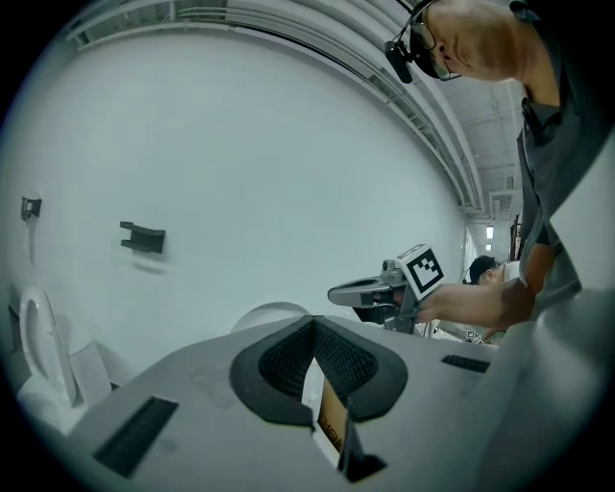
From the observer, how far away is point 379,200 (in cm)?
88.4

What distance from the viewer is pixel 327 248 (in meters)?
0.726

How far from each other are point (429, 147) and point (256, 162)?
1.790m

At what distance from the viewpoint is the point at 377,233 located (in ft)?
2.894

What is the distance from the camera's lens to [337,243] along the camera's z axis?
753mm

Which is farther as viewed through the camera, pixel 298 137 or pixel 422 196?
pixel 422 196

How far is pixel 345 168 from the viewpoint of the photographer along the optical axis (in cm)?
75.9

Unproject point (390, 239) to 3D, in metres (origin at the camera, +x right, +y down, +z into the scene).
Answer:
(0.577, -0.036, 0.948)

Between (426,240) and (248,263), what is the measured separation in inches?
61.89

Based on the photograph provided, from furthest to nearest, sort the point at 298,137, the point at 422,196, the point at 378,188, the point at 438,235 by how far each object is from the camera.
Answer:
1. the point at 438,235
2. the point at 422,196
3. the point at 378,188
4. the point at 298,137

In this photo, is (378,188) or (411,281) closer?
(411,281)

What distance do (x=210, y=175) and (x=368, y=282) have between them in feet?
2.175

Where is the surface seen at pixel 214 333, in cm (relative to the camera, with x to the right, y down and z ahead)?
(-41.6, 39.5, 51.8)

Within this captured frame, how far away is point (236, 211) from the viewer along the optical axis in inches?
21.53

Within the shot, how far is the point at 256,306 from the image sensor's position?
37.5 cm

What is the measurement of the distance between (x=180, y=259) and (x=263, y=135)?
651 millimetres

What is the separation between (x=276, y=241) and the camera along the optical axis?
0.620 m

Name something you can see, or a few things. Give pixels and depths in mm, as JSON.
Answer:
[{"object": "seat", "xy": [274, 311], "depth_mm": 427}]
